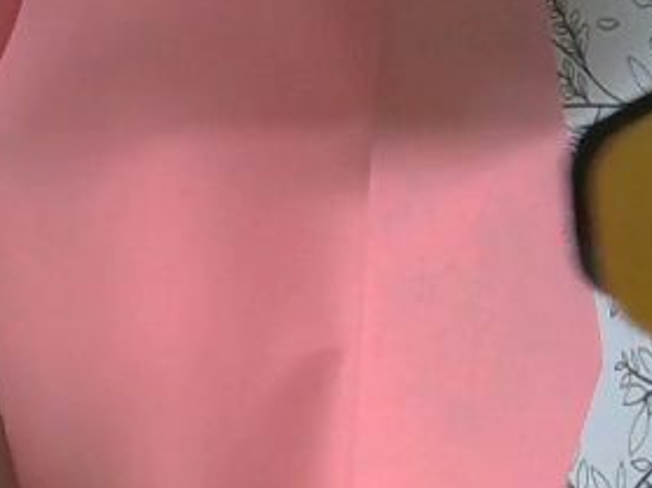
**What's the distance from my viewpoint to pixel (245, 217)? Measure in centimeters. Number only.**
10.2

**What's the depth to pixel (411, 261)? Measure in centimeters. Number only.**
12.4

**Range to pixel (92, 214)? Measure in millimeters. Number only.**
89

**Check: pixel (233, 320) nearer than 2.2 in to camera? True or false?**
False

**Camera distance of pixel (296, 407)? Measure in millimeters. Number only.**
105

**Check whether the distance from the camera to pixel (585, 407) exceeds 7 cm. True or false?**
True

